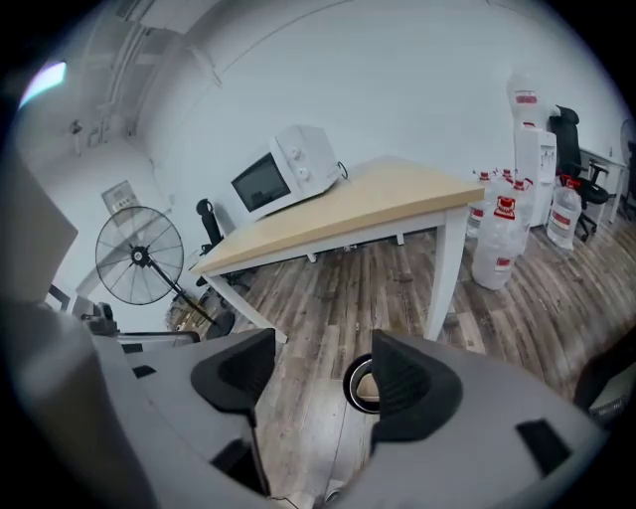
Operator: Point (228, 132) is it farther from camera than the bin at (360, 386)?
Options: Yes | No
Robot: Yes
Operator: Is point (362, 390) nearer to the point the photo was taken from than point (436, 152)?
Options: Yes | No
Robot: Yes
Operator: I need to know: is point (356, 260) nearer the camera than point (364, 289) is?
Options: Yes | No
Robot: No
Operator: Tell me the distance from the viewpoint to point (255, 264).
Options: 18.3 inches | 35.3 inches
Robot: 18.3 inches
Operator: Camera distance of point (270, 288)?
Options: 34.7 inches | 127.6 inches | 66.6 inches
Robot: 66.6 inches
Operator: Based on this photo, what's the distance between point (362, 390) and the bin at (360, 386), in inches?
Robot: 0.8 inches
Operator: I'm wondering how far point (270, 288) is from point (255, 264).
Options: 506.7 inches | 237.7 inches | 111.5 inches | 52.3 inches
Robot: 52.3 inches
